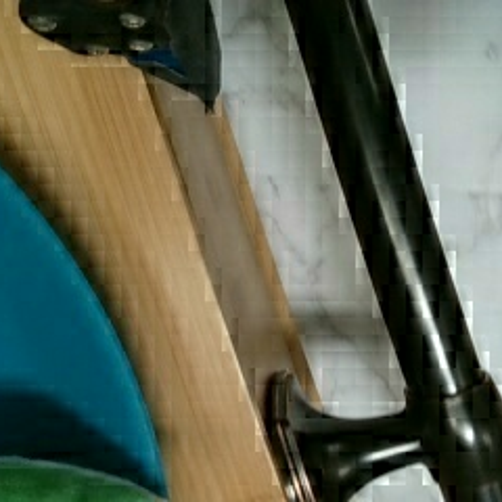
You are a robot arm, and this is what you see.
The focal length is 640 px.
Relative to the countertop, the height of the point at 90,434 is 14.6 cm.
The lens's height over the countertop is 27.3 cm.
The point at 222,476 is 13.0 cm above the countertop.
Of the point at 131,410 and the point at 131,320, the point at 131,320 is lower.
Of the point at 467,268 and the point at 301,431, the point at 467,268 is lower.
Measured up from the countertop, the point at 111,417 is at 15.0 cm.
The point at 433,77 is 0.0 cm above the countertop.
